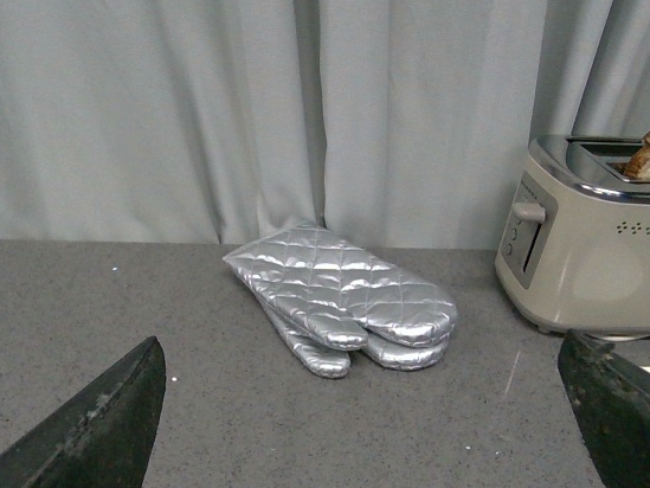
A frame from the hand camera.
* **closest between the spot at pixel (423, 453) and the spot at pixel (343, 59):** The spot at pixel (423, 453)
* **estimated 3D distance, the spot at pixel (343, 59) to the spot at pixel (555, 276):** 332 millimeters
* **the spot at pixel (418, 424) camera distance:** 427 millimeters
* **camera-to-spot at pixel (555, 276) distance:** 500 millimeters
